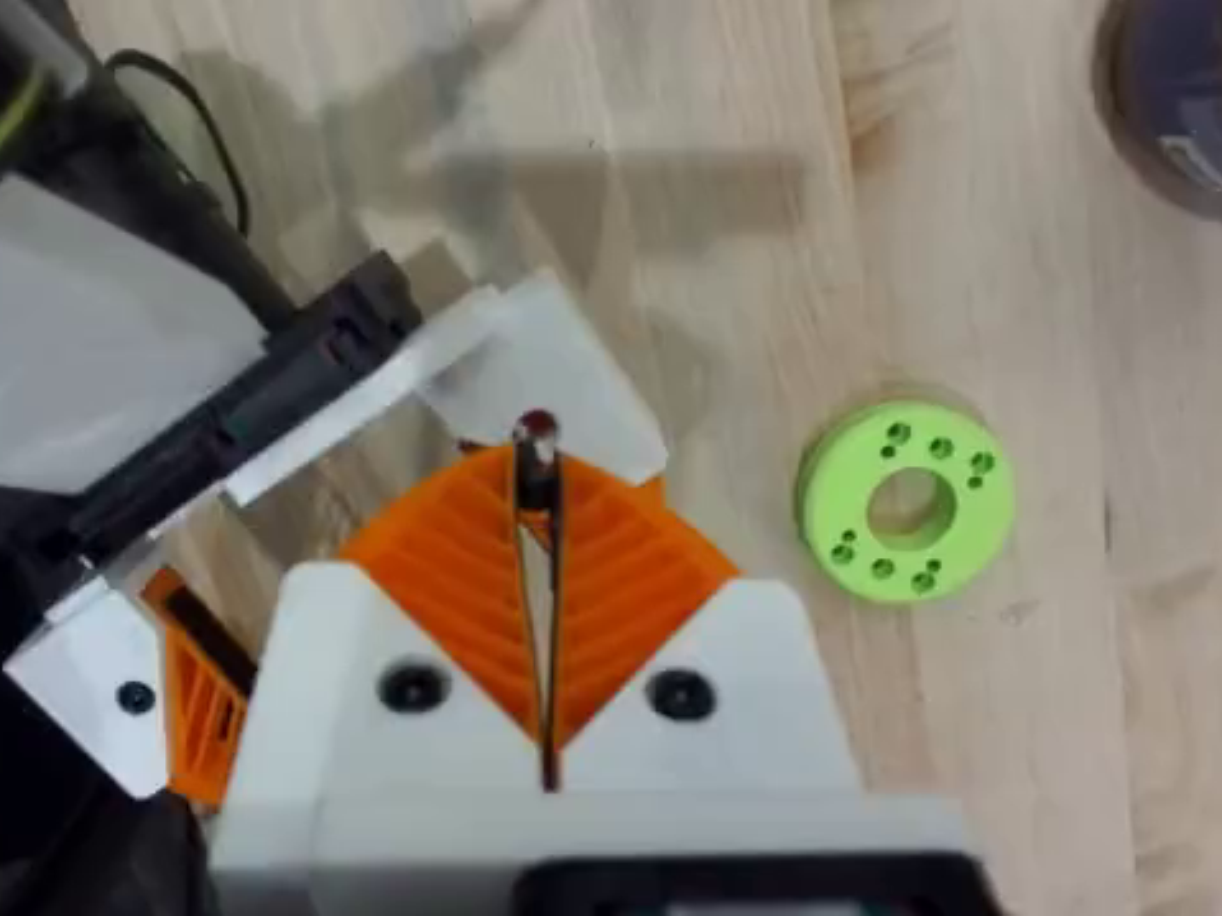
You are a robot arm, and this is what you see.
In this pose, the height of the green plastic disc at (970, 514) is 2.1 cm.
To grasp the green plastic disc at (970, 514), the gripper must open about 8.9 cm.
